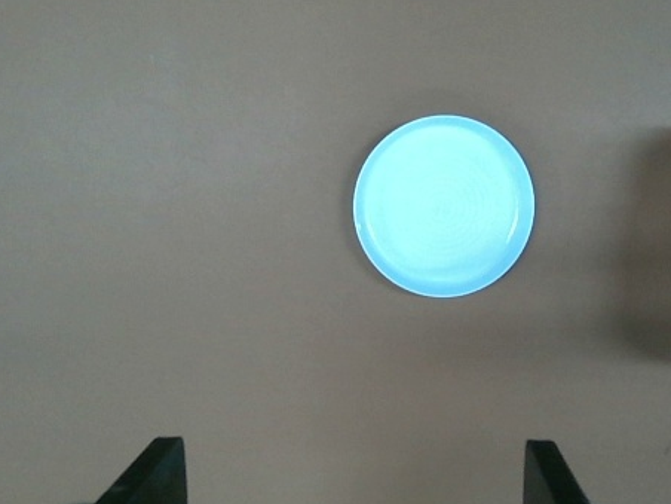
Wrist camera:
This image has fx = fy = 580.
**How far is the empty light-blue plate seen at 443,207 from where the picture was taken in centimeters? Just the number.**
59.5

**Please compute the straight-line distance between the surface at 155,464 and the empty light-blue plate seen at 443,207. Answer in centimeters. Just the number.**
49.3

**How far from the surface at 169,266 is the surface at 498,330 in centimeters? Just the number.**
35.7

